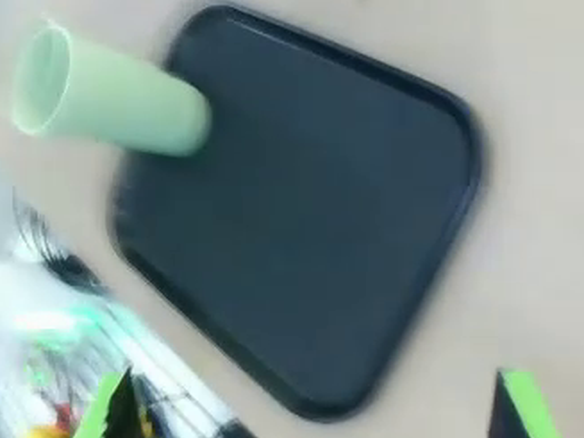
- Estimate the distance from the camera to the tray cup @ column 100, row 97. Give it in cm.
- 47.4 centimeters
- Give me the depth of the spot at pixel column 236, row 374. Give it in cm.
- 53.1 centimeters
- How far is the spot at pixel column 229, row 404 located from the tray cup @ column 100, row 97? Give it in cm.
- 27.2 centimeters
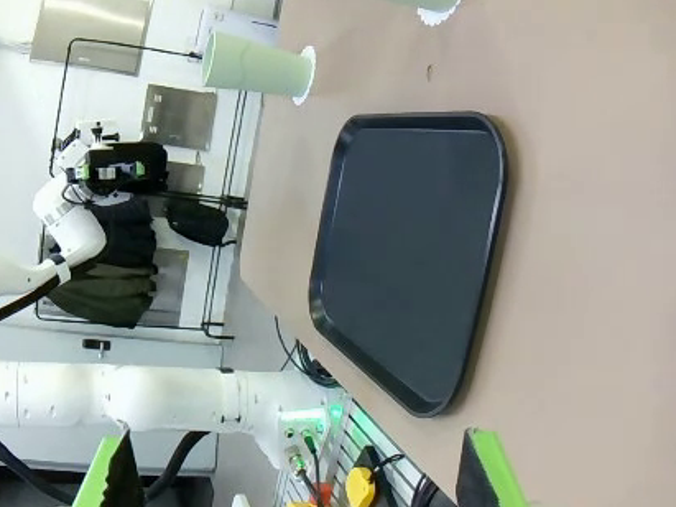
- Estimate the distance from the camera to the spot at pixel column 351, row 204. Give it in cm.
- 70.9 centimeters
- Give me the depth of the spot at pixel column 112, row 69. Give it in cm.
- 391.1 centimeters
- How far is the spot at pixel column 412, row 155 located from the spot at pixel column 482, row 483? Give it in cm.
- 48.9 centimeters
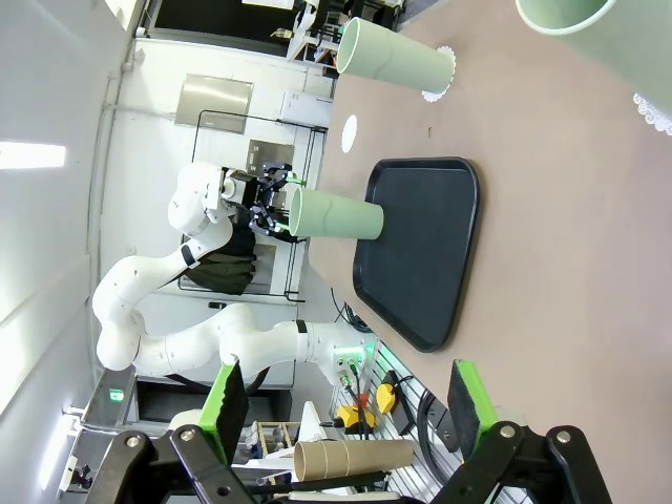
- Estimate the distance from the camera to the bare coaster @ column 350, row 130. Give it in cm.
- 89.7 centimeters
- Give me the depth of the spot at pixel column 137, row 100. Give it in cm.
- 364.2 centimeters
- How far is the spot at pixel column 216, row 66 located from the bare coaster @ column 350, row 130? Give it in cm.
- 374.8 centimeters
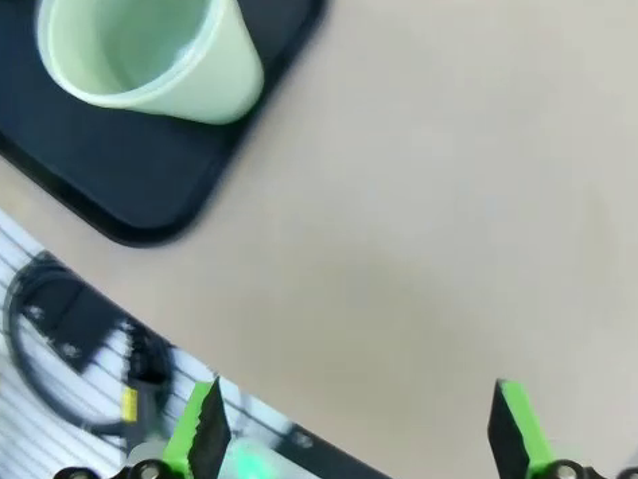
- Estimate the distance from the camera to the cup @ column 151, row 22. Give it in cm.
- 28.6 centimeters
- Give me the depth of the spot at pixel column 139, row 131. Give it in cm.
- 34.6 centimeters
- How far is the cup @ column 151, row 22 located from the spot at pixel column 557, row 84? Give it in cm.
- 29.3 centimeters
